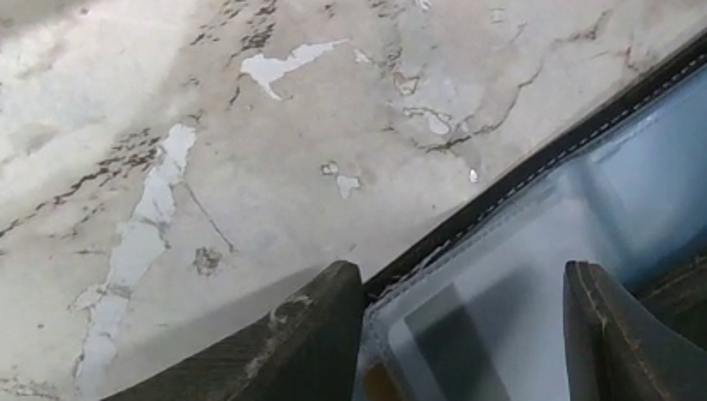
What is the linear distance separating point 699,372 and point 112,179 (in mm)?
108

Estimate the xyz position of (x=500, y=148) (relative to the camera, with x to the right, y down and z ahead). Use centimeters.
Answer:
(3.3, -1.2, 16.3)

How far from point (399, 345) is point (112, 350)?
0.055 metres

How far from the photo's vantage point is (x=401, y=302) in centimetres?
16.1

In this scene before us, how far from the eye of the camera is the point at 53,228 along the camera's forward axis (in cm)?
14.5

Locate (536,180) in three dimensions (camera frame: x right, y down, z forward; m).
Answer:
(0.041, -0.004, 0.163)

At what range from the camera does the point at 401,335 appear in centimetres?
16.1

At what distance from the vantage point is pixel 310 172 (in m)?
0.154

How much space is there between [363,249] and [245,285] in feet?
0.080

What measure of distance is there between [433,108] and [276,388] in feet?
0.269

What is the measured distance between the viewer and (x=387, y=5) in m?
0.153

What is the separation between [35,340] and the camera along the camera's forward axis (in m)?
0.147

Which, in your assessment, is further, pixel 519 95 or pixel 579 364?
pixel 519 95

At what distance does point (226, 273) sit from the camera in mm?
153

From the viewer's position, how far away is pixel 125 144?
145 mm

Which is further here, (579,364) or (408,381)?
(408,381)

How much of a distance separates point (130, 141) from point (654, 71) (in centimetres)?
11.2

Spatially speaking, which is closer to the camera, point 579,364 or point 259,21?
point 579,364

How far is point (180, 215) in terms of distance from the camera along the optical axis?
0.149 metres

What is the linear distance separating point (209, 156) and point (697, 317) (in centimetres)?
10.6

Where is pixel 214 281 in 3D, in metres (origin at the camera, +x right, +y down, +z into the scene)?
(-0.026, 0.016, 0.153)
